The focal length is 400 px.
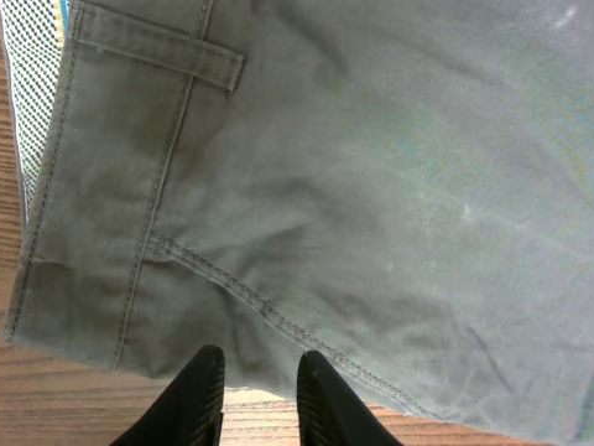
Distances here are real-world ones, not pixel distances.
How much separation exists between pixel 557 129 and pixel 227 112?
12.4 centimetres

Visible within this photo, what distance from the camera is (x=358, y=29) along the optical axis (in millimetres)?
137

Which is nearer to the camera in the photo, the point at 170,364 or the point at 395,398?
the point at 170,364

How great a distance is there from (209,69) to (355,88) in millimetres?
51

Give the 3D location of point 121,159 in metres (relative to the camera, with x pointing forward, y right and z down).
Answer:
(0.138, -0.062, -0.023)

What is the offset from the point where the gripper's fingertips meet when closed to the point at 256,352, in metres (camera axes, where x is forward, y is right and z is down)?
(0.075, -0.009, 0.021)

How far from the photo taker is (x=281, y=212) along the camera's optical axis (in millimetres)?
154

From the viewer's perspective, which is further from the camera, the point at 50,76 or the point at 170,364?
the point at 170,364

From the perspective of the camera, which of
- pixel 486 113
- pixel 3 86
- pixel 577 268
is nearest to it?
pixel 3 86

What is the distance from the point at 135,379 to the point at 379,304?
117 mm

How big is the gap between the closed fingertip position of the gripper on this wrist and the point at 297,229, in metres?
0.071

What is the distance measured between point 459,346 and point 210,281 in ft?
0.383

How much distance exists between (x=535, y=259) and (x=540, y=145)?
0.050 meters

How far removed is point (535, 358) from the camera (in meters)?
0.198

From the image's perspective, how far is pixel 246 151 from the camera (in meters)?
0.144

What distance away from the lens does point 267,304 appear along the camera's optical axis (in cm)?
16.5

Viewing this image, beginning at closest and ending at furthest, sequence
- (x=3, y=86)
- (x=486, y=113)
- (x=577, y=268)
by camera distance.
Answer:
(x=3, y=86) → (x=486, y=113) → (x=577, y=268)

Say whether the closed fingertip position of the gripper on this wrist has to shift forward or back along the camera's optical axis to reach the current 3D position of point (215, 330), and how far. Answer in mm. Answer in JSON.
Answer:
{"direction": "forward", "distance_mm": 69}

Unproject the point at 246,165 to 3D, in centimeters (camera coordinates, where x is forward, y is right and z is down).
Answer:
(14.6, -1.8, -2.1)

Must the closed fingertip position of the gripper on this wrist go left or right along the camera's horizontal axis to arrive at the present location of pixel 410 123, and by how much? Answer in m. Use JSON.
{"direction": "right", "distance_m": 0.050}

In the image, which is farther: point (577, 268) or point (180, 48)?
point (577, 268)

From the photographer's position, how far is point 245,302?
16.3 cm

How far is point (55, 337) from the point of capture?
0.148 metres

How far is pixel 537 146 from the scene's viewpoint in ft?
0.527

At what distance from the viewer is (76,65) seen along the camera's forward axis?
128 mm

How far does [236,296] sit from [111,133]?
0.255 feet

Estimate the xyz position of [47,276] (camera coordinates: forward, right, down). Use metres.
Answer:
(0.144, -0.094, 0.020)
